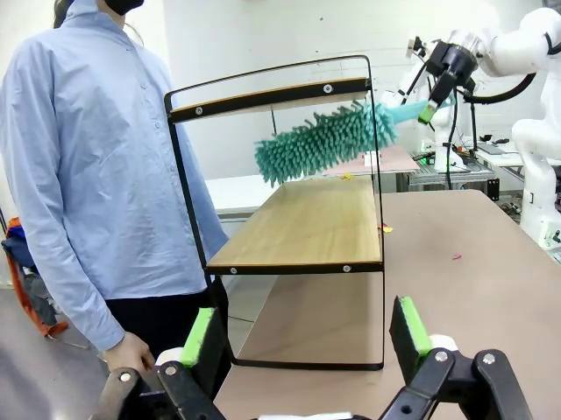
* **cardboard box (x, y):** not in frame
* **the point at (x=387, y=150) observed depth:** 229.3 centimetres
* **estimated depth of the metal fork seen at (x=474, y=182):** not visible
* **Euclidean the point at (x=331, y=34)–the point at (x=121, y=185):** 321.5 centimetres
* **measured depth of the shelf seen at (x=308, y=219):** 46.5 centimetres
